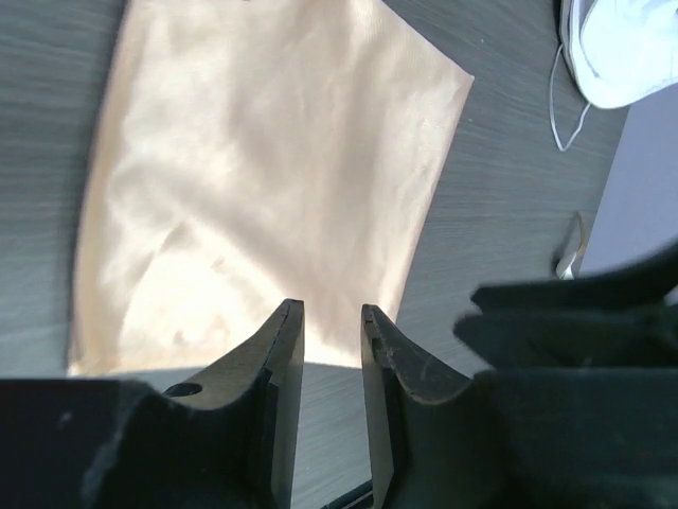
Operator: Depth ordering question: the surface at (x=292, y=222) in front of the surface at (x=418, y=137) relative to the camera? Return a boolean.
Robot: true
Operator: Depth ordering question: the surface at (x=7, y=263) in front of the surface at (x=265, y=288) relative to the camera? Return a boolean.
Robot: true
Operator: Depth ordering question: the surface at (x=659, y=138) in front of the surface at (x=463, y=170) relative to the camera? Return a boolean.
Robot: false
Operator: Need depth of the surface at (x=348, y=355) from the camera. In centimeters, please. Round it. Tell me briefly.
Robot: Maybe 35 cm.
